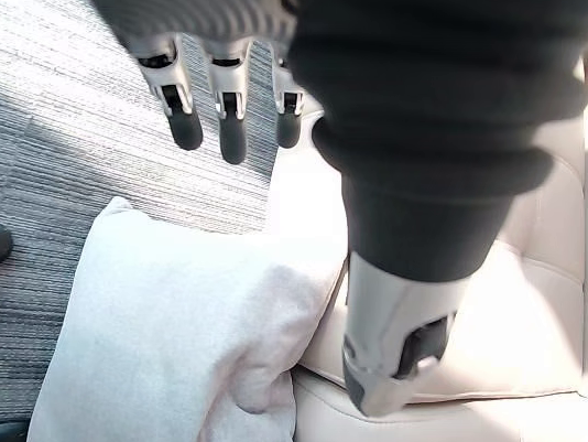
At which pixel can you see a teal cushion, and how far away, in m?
not in view
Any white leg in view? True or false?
false
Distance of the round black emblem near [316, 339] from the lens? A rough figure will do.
not in the image
